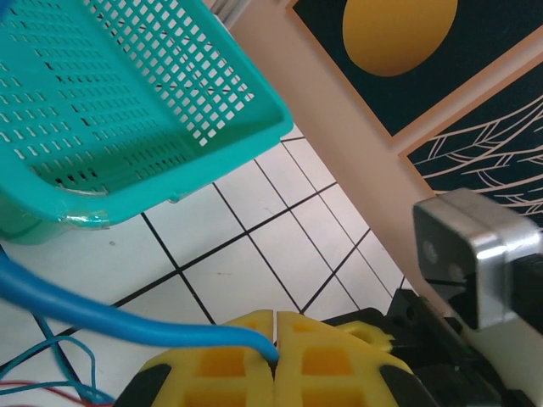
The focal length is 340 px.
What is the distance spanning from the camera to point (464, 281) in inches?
4.55

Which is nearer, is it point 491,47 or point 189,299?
point 189,299

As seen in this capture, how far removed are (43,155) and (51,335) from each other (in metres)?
0.13

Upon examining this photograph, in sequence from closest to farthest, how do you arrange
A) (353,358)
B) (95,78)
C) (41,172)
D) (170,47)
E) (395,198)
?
(353,358)
(41,172)
(95,78)
(170,47)
(395,198)

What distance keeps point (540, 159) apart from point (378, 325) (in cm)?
50.7

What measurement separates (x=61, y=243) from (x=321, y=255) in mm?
295

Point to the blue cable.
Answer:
(86, 306)

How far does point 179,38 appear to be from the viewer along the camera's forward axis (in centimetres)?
33.2

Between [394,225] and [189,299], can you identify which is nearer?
[189,299]

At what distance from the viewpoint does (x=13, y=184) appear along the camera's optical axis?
115 millimetres

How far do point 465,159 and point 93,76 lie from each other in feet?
1.78

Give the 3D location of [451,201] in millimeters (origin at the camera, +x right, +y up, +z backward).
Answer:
(72, 2, -132)

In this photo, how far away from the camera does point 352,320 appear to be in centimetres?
16.0

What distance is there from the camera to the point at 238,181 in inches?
15.48

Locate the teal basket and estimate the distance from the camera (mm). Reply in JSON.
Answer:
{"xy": [230, 127], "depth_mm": 339}

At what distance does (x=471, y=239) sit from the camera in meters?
0.11

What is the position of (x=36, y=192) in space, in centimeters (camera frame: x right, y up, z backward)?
(-8.3, 0.4, -11.9)

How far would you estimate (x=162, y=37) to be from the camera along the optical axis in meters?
0.35

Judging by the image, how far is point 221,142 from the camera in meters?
0.34
